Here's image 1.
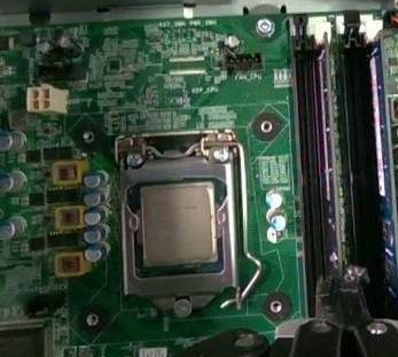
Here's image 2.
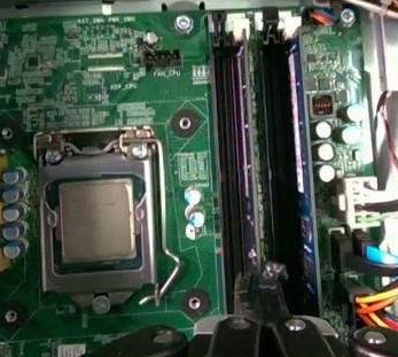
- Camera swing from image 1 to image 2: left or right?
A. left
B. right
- B.
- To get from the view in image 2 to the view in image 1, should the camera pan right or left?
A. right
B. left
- B.
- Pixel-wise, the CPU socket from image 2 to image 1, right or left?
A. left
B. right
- B.
